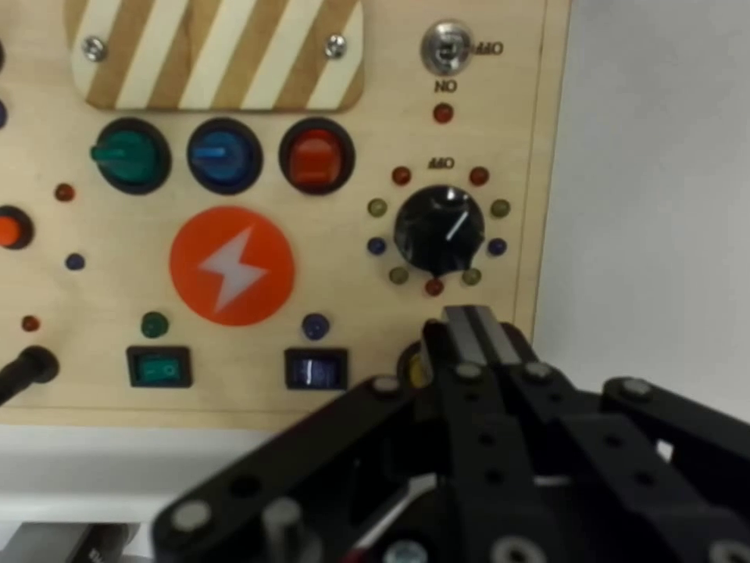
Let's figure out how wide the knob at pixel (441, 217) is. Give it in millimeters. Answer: Around 25 mm, I'd say.
